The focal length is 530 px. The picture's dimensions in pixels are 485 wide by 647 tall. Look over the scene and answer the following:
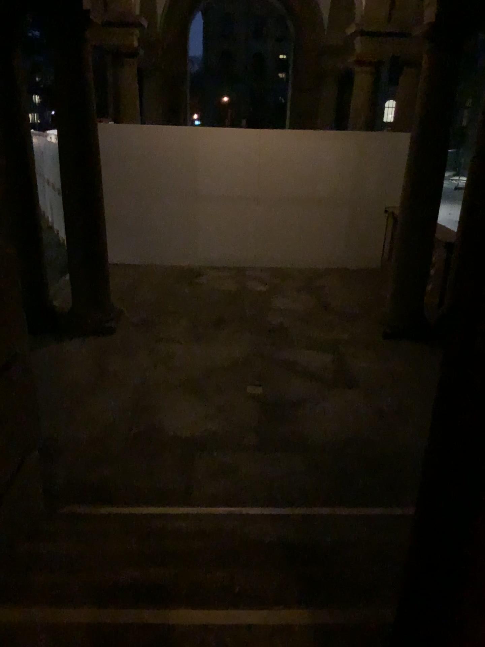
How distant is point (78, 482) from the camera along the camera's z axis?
11.4ft

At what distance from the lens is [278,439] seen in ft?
13.4

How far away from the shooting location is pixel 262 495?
3.41 m

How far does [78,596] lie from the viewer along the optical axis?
191 cm

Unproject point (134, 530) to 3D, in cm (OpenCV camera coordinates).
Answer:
(-54, 108, 270)

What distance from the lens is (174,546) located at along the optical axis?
247 centimetres

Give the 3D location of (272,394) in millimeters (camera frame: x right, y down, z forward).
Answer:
(278, 690, 4738)

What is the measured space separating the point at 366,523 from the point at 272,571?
0.96 meters

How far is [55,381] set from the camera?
484 cm

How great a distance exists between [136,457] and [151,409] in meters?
0.67

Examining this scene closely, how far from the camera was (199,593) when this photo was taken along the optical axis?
192 cm

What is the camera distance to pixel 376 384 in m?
4.95

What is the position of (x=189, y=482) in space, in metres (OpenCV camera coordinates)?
(-0.34, 1.10, 3.54)

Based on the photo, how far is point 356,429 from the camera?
4.23 meters
